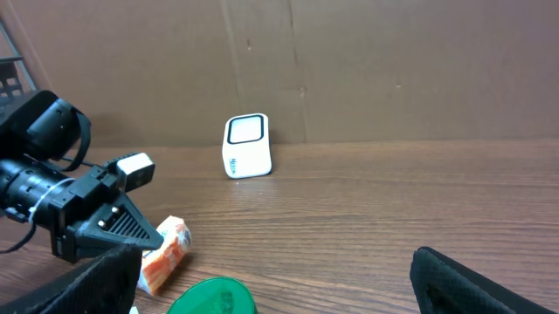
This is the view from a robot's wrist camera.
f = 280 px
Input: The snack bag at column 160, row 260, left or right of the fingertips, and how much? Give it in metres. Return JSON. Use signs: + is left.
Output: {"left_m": 0.128}
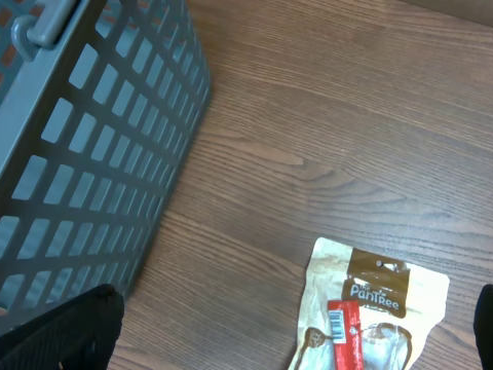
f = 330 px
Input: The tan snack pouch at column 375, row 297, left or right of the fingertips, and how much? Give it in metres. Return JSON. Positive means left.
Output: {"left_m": -0.089}
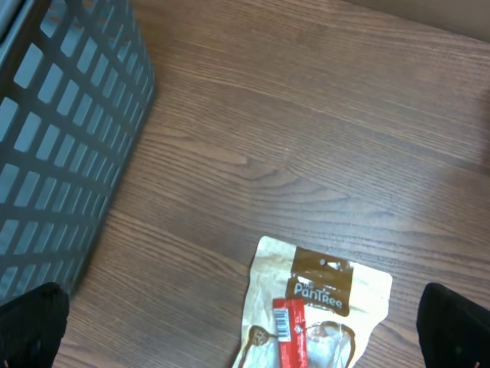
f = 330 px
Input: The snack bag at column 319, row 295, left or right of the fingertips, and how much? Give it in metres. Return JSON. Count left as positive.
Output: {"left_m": -0.089}
